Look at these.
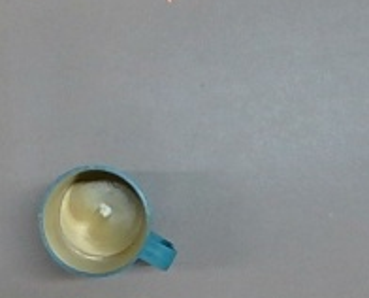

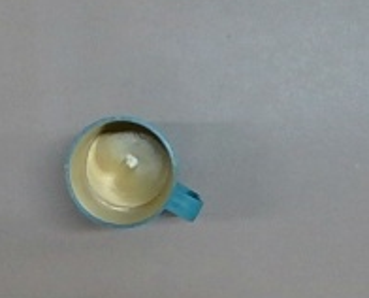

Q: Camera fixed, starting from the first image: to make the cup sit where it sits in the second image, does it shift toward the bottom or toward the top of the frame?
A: toward the top
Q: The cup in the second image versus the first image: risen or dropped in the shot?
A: risen
